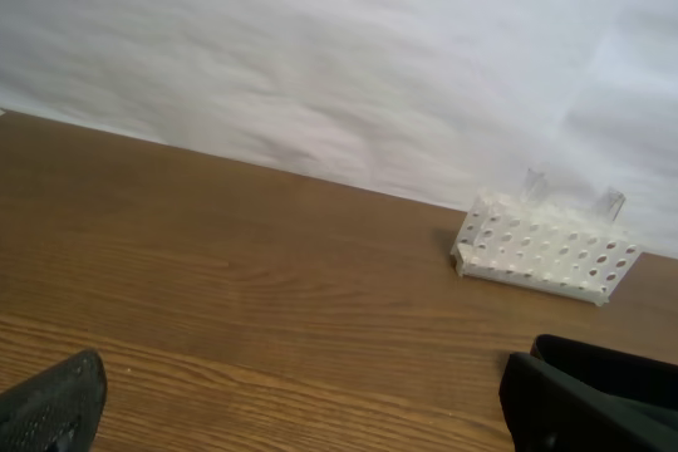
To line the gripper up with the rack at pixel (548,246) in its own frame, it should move 9.9 inches to the right and 5.6 inches down.
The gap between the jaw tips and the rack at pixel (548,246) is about 17.3 inches.
